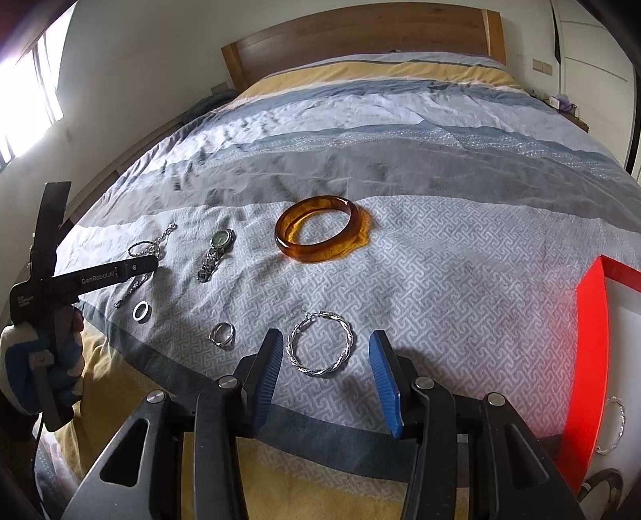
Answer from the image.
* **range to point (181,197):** 34.8 cm.
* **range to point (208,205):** 29.2 cm.
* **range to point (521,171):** 20.1 cm.
